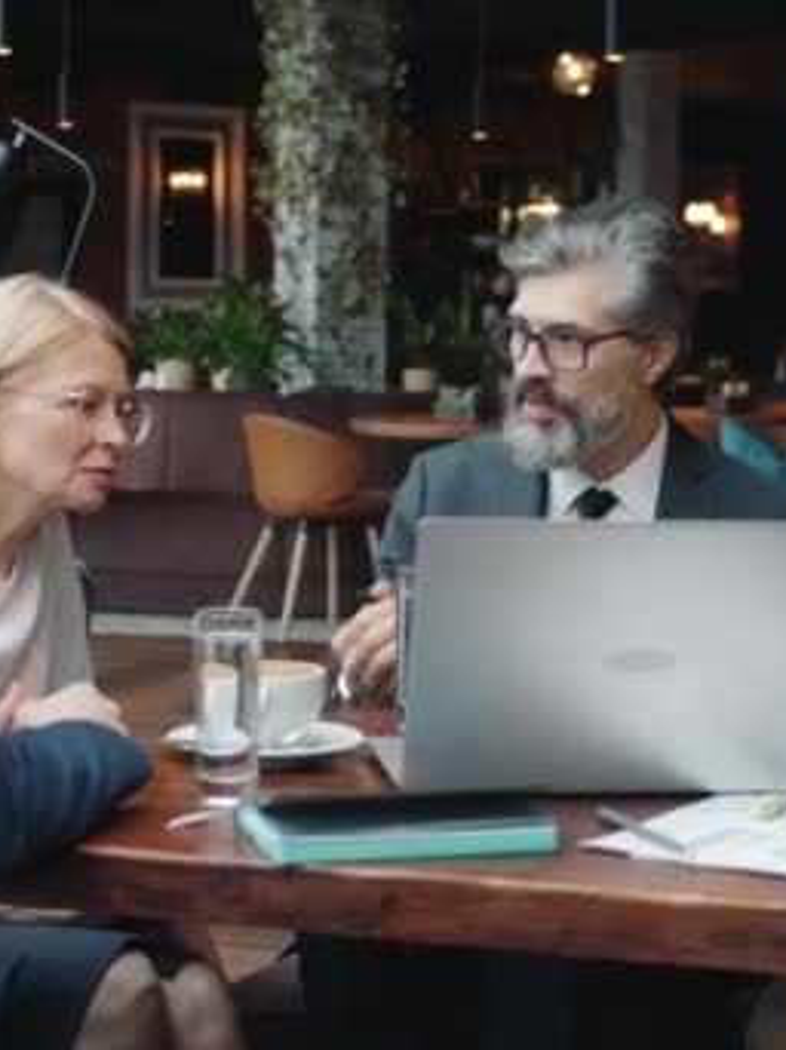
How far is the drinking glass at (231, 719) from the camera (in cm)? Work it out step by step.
Endpoints: (228, 605), (228, 808)
Physical size ≈ 18.6 cm
Apparent size = 808 - 605 = 203 px
Focal length ≈ 2180 px
Distance = focal length × physical size / apparent size = 2180 × 18.6 / 203 = 199.7 cm
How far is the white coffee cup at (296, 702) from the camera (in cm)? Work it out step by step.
Endpoints: (284, 658), (284, 746)
Physical size ≈ 8.5 cm
Apparent size = 746 - 658 = 88 px
Distance = focal length × physical size / apparent size = 2180 × 8.5 / 88 = 210.6 cm
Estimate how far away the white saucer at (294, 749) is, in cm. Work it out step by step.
Endpoints: (161, 744), (366, 740)
Physical size ≈ 20.5 cm
Apparent size = √((366 - 161)² + (744 - 740)²) = 205 px
Distance = focal length × physical size / apparent size = 2180 × 20.5 / 205 = 218.0 cm
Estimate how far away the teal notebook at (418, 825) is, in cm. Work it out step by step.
Endpoints: (240, 831), (557, 823)
Physical size ≈ 25.7 cm
Apparent size = √((557 - 240)² + (831 - 823)²) = 317 px
Distance = focal length × physical size / apparent size = 2180 × 25.7 / 317 = 176.7 cm
